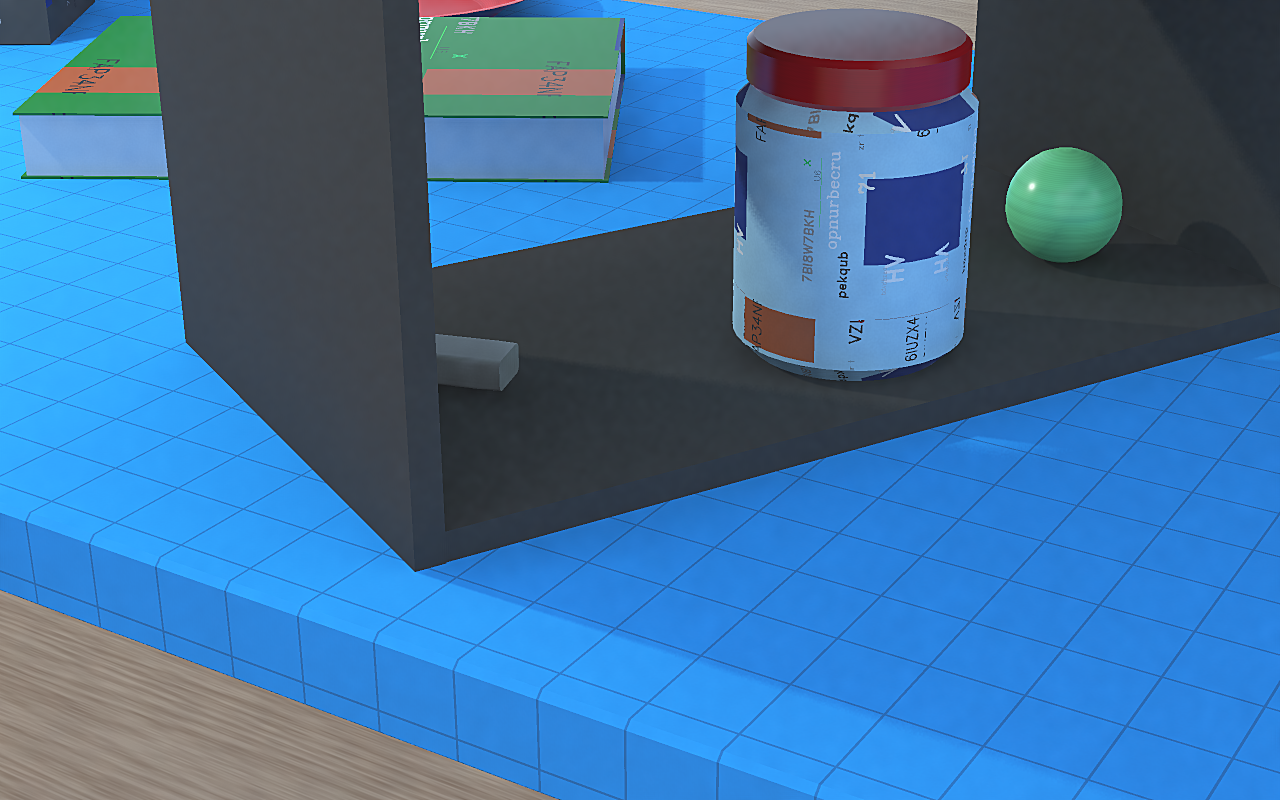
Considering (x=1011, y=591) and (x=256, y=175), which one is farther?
(x=256, y=175)

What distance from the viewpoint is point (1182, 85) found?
0.704 metres

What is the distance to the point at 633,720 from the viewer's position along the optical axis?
463 mm

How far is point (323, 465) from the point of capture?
0.573 meters

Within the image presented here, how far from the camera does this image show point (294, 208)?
54.7cm

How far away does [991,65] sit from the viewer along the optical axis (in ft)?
2.595

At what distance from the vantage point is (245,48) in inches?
21.82

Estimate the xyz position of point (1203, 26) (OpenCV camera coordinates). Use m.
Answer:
(0.192, -0.128, 0.690)

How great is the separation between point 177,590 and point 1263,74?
1.281ft

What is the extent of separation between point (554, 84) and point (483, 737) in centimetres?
42.1

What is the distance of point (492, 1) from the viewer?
107.9cm

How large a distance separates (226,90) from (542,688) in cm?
20.8

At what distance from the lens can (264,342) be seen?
0.596 meters

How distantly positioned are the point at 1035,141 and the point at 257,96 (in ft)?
1.120

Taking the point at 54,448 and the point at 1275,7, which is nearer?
the point at 54,448

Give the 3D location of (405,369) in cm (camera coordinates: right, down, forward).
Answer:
(-5.8, -0.8, 50.3)

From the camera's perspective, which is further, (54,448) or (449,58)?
(449,58)

